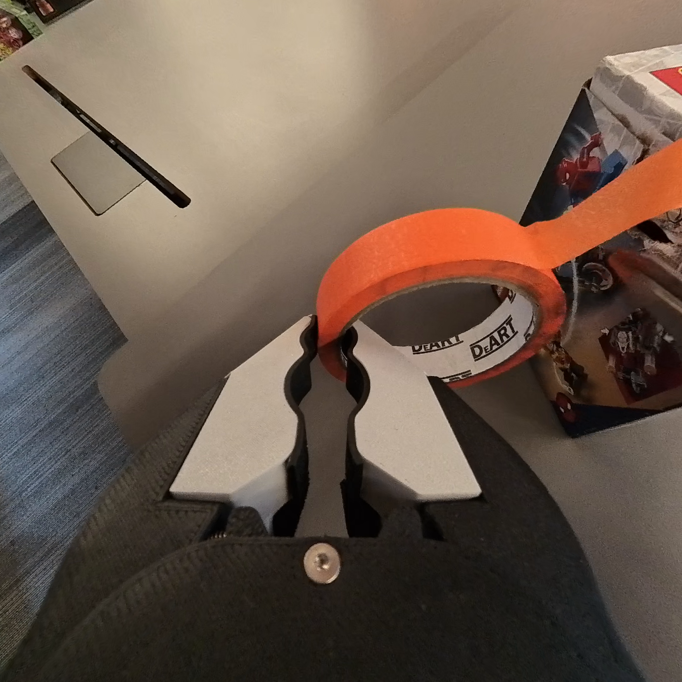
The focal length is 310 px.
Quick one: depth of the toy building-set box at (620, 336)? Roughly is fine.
14 cm

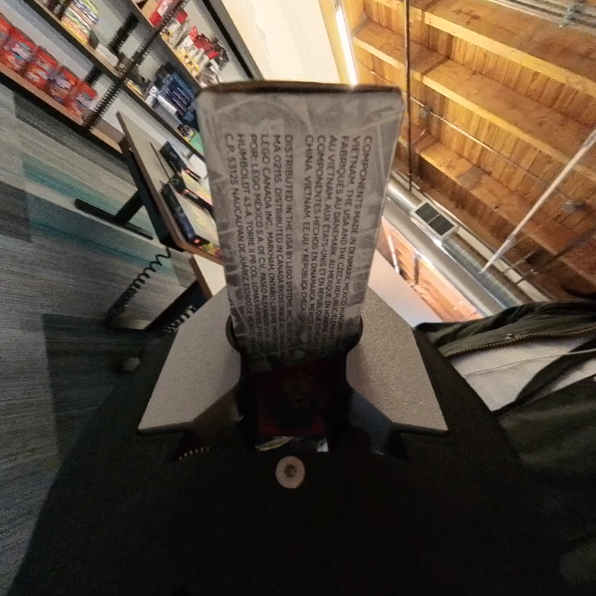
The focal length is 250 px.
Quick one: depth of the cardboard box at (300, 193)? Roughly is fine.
6 cm

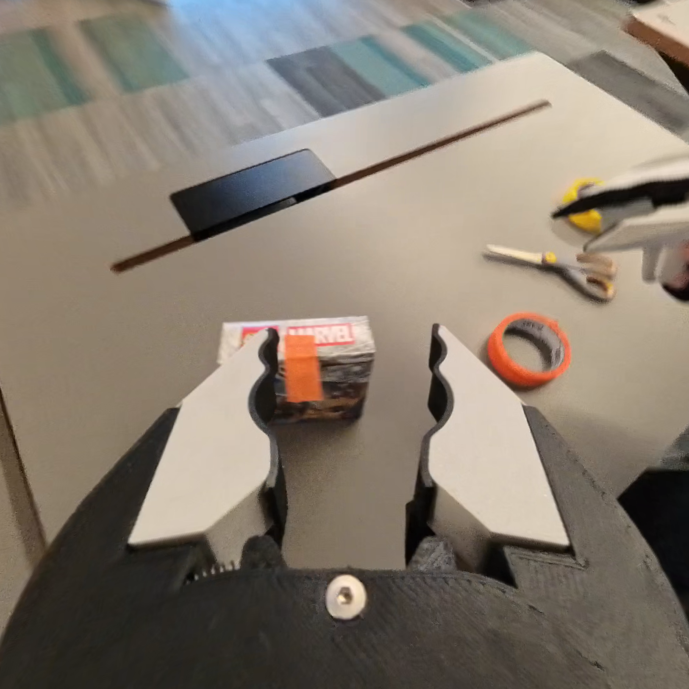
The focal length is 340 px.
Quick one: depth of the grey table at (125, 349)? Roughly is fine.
43 cm

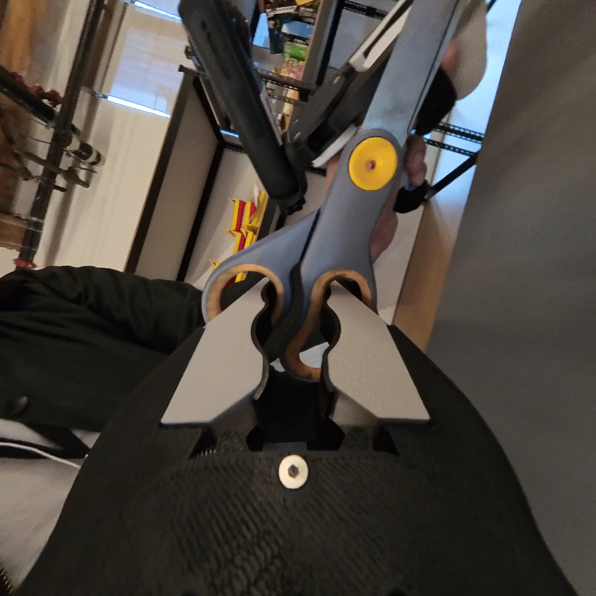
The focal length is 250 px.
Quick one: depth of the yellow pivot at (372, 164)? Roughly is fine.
10 cm

